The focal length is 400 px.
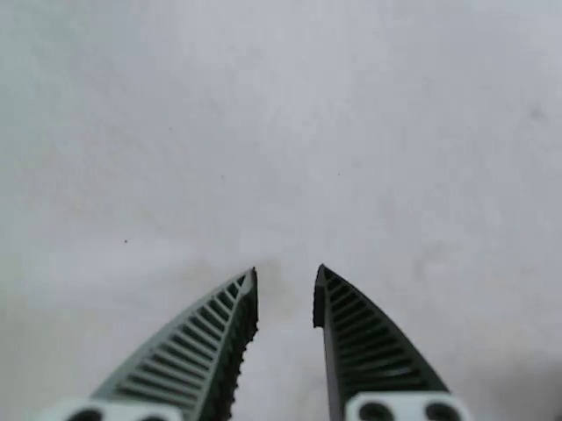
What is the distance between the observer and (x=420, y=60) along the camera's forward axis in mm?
129

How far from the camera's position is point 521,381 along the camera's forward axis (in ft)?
0.482

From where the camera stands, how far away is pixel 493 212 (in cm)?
13.7

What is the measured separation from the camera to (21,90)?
0.405 ft

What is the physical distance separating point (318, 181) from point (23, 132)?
0.311 feet

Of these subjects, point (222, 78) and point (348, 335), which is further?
point (222, 78)

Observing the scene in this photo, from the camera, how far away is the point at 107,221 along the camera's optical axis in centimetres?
13.0

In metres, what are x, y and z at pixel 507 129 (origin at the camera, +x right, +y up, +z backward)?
(0.076, 0.028, -0.134)

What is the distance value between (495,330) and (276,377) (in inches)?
3.18

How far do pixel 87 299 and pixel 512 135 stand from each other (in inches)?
6.03

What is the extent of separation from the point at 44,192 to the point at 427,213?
0.126 m

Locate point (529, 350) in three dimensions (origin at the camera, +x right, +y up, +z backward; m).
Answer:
(0.091, -0.051, -0.145)

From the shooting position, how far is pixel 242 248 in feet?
0.439

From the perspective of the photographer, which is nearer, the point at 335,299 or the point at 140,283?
the point at 335,299

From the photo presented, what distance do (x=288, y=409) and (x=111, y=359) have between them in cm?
6.5

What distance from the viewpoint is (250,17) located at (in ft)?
0.409

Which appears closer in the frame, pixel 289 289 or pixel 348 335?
pixel 348 335

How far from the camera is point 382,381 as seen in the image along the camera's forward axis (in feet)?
0.263

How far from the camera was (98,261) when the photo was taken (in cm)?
13.2

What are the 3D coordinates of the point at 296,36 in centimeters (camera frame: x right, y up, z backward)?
(0.5, 5.6, -12.6)

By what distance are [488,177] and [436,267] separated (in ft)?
0.115
